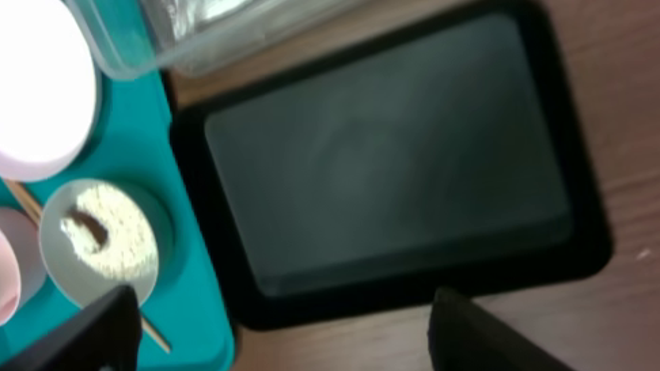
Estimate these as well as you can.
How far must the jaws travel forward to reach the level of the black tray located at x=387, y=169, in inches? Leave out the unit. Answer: 9.0
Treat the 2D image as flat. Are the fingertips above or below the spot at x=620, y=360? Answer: above
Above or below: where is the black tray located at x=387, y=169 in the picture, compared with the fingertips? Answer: above
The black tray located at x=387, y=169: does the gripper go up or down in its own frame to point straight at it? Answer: down
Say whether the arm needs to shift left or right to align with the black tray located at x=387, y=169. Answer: right
